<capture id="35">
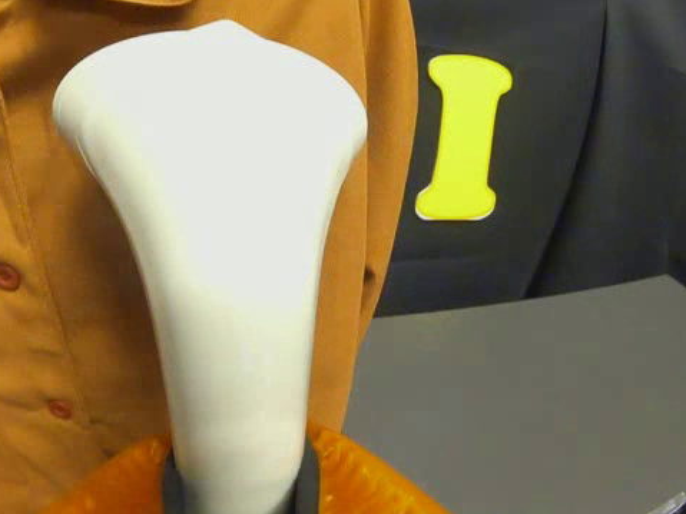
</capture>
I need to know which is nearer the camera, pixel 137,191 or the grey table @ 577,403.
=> Pixel 137,191
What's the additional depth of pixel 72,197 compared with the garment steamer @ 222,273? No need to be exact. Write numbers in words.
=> Eight centimetres
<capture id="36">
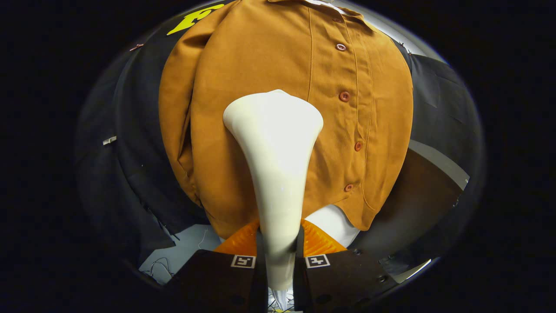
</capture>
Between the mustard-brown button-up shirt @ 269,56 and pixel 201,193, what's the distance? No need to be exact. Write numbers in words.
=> Twenty-two centimetres
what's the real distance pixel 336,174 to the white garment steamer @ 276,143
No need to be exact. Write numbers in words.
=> Thirteen centimetres
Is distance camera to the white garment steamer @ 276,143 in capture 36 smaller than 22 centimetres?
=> Yep
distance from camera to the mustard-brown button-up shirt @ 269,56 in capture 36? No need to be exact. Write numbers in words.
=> Twelve centimetres
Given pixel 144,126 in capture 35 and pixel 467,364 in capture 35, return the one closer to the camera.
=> Pixel 144,126 in capture 35
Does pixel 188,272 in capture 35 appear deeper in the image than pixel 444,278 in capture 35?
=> Nope
